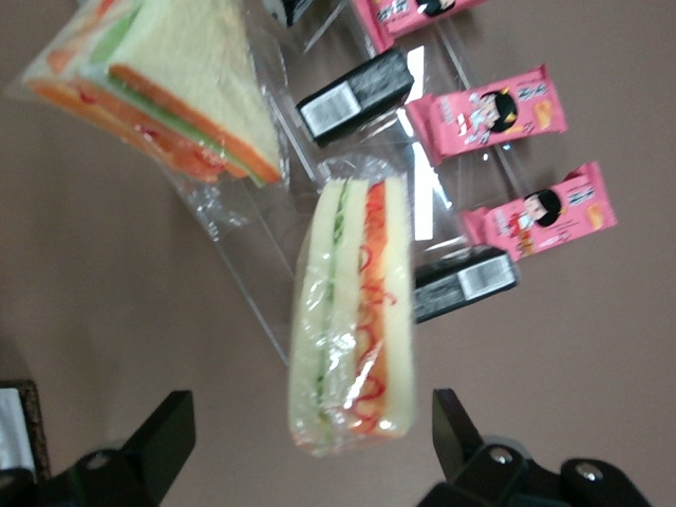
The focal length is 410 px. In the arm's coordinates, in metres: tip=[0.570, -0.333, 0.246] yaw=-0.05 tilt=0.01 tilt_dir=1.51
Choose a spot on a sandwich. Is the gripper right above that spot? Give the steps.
Sandwich: pixel (351, 375)
Spot straight below the gripper: (317, 390)
Offset right in the picture ≈ 0.013 m
Offset up in the picture ≈ 0.003 m
Picture right, in the arm's axes = (cos(yaw), sin(yaw)) = (cos(-0.05), sin(-0.05)) = (0.999, -0.050)
Picture up, in the arm's axes = (-sin(yaw), cos(yaw)) = (0.050, 0.999)
Move = offset right × picture right + offset up × picture up = 0.013 × (0.999, -0.050) + 0.003 × (0.050, 0.999) = (0.013, 0.002) m
Goal = tip + move = (0.570, -0.333) + (0.013, 0.002) = (0.583, -0.331) m
Distance to move = √(0.013² + 0.002²) = 0.013 m
Lined up (within 0.02 m)? 0.013 < 0.02, so yes
